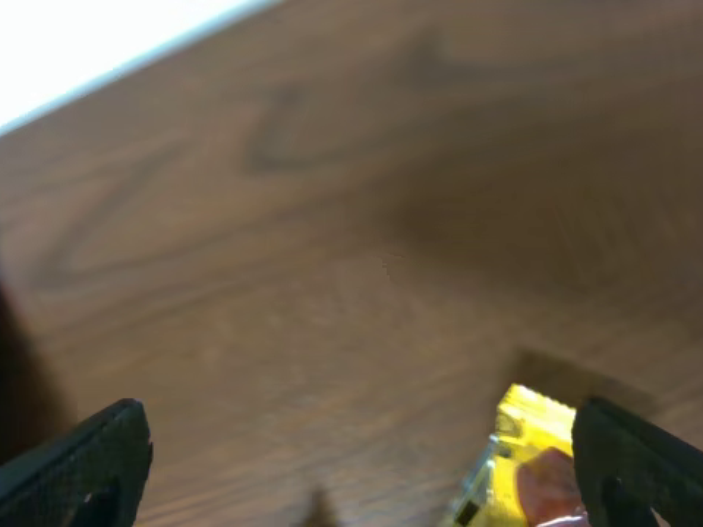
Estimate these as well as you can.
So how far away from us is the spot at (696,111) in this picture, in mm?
I'd estimate 198 millimeters.
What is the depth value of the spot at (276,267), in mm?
It's 230 millimeters away.
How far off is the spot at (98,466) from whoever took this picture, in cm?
It's about 7.8 centimeters away.
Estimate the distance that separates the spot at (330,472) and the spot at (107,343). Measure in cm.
It's about 13.2 centimeters.
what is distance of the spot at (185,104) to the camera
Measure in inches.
Roughly 10.5 inches from the viewpoint.
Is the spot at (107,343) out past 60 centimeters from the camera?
no
